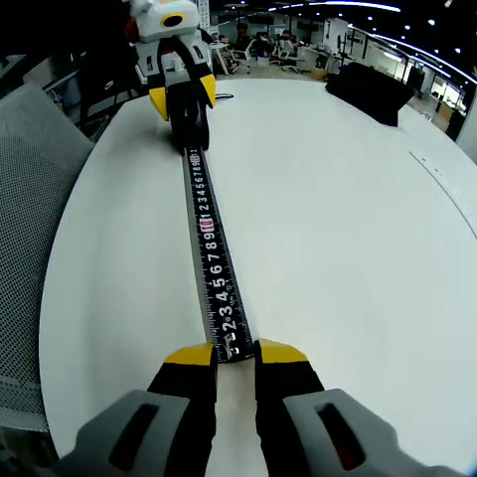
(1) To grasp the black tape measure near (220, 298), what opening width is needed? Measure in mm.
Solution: ~26 mm
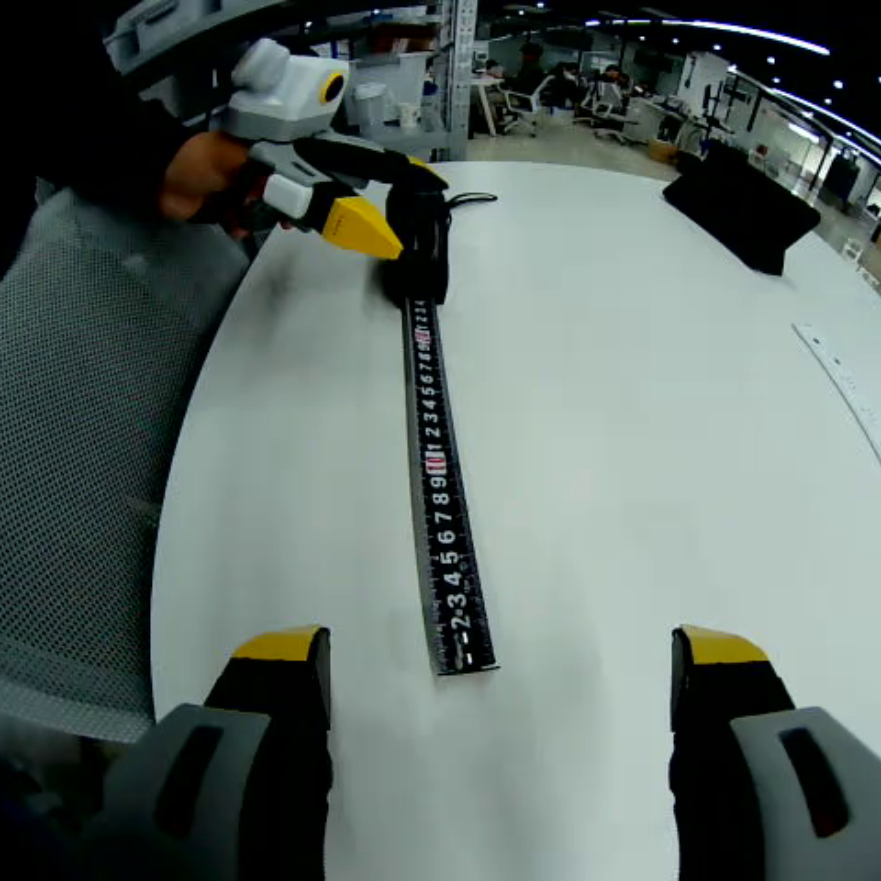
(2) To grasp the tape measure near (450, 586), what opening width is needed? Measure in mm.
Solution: ~23 mm
